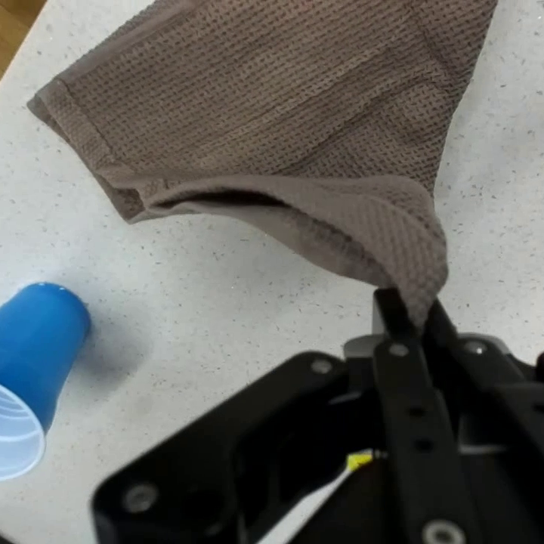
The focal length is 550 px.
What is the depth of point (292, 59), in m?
0.309
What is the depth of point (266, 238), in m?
0.386
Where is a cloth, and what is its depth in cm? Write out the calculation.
Pixel: (270, 99)
Opposite edges: (43, 87), (440, 159)
Size in the image = sqrt((440 - 43)^2 + (159 - 87)^2) = 403 px
True size ≈ 23.9 cm
Distance = focal length * true size / size in the image = 550 * 23.9 / 403 = 32.6 cm
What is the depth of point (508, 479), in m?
0.090
